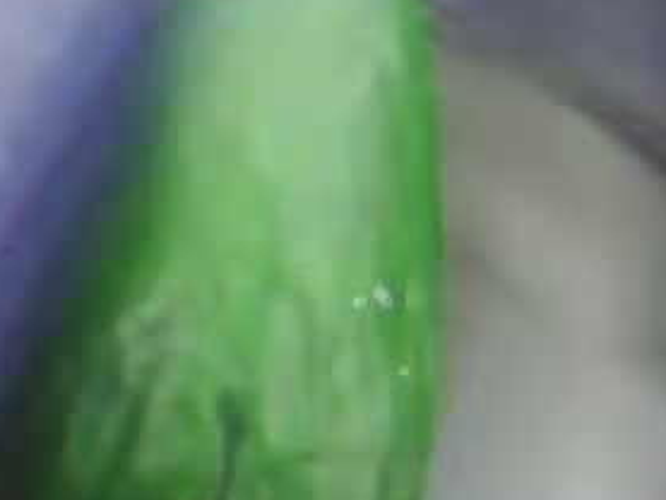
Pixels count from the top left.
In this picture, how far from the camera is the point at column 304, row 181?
~8.0 centimeters
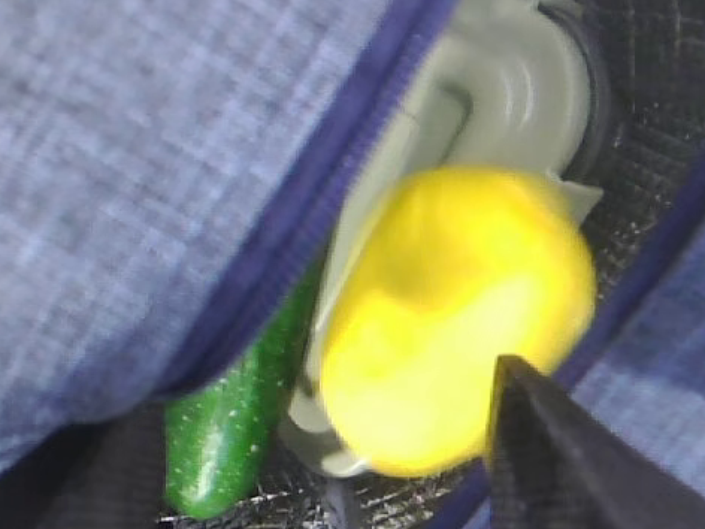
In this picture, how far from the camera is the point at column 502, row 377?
~11.0 centimeters
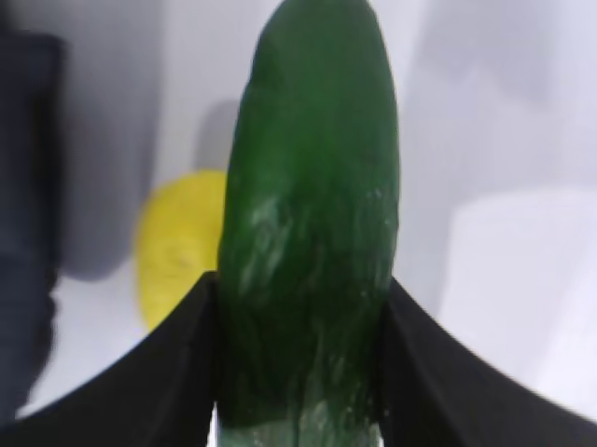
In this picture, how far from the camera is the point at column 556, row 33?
~12.5 centimeters
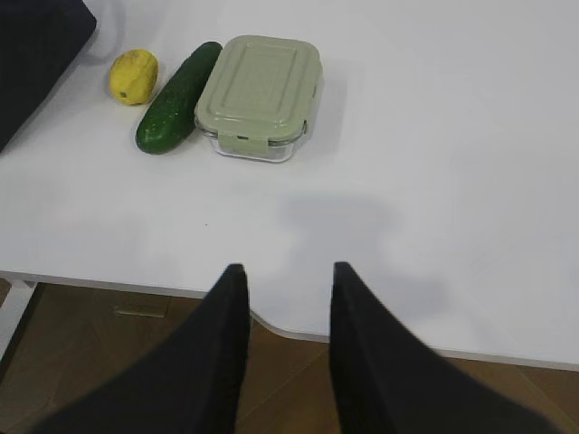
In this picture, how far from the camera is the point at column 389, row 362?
~7.3 centimeters
